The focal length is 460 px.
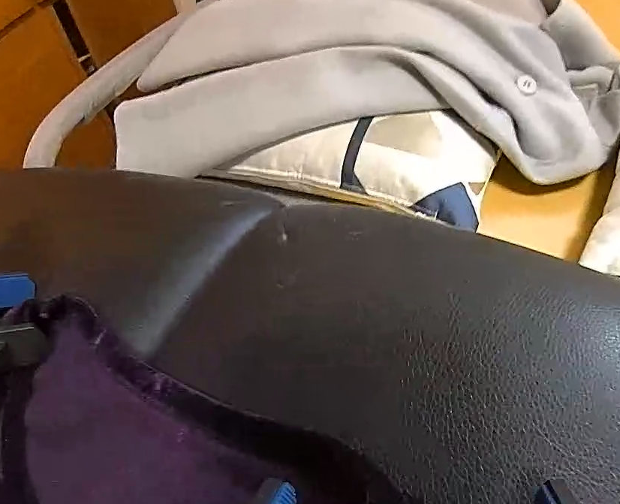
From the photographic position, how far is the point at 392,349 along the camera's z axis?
16.4 cm

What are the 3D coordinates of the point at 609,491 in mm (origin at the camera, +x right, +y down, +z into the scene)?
(92, 72, 106)

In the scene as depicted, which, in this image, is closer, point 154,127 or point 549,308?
point 549,308

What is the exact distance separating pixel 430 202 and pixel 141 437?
0.32 meters

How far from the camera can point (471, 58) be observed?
414 millimetres

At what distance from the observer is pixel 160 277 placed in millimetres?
231

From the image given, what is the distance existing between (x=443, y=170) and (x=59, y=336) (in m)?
0.34

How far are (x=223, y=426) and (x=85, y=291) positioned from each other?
14.0 centimetres

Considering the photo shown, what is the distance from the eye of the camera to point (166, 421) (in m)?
0.16

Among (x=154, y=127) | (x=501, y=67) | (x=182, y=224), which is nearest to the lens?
(x=182, y=224)

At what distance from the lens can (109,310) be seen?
0.23m

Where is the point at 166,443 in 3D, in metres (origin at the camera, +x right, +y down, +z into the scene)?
(-0.057, 0.067, 0.157)

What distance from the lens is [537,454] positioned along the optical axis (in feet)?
0.40

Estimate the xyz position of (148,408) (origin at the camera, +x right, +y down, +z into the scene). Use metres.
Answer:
(-0.067, 0.058, 0.170)

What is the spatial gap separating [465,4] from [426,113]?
15.2 cm

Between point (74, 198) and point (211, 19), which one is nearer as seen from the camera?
point (74, 198)

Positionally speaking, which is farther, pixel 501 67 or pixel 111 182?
pixel 501 67

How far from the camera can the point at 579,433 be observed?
12.3 centimetres

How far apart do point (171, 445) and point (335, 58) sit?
0.40 meters

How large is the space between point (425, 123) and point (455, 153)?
1.66 inches

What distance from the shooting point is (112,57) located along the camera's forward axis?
44.70 inches

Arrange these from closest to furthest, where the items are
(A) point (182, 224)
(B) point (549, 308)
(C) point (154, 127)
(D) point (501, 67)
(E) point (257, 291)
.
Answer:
(B) point (549, 308) → (E) point (257, 291) → (A) point (182, 224) → (D) point (501, 67) → (C) point (154, 127)

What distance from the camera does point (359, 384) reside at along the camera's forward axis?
15.7 cm
